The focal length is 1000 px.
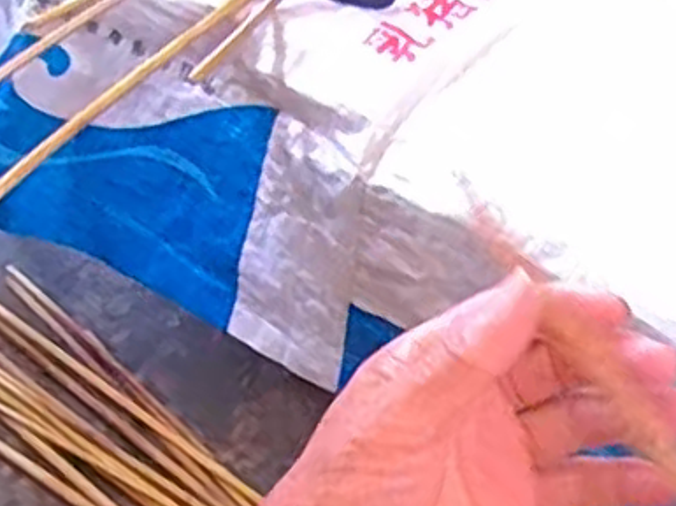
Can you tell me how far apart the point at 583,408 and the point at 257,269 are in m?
0.438

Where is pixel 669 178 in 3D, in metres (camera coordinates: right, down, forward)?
(0.198, -0.045, 0.580)

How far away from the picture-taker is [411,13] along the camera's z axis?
2.240 feet

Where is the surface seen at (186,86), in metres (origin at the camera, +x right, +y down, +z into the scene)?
(-0.107, -0.120, 0.722)

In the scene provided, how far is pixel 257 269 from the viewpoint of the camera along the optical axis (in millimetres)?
735

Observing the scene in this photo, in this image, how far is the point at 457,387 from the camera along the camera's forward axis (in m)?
0.286

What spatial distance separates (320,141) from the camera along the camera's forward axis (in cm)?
66.0

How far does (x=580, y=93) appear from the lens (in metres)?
0.623

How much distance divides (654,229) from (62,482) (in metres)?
0.543

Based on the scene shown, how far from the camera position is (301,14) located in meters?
0.689

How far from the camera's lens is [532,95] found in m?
0.625

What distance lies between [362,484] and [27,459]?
2.176 feet

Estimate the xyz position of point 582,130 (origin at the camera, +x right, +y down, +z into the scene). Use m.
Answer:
(0.152, -0.076, 0.607)

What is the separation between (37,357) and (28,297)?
57mm

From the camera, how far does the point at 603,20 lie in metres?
0.659

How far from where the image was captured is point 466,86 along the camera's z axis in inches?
25.05

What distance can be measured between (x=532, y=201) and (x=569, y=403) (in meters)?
0.274
